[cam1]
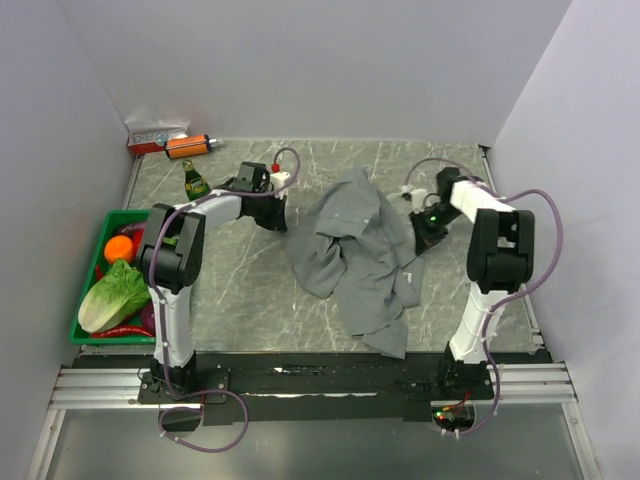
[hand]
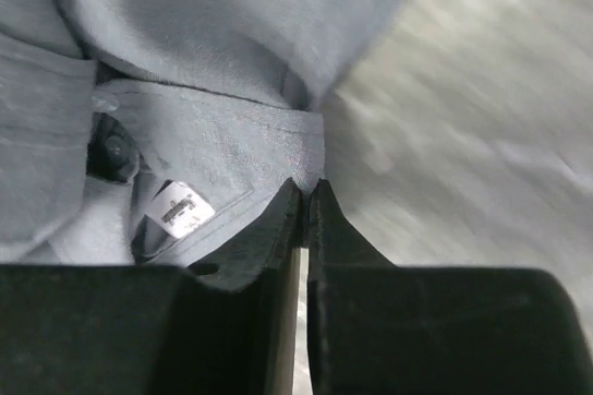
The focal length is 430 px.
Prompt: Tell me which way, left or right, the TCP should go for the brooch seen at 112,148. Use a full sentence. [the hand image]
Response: With respect to the fingers, the brooch seen at 112,148 is located on the left.

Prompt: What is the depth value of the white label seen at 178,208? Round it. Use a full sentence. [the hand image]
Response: The distance from the camera to the white label seen at 178,208 is 0.18 meters.

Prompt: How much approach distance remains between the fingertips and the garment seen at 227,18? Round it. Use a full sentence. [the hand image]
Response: The approach-axis offset between the TCP and the garment seen at 227,18 is 0.03 meters.

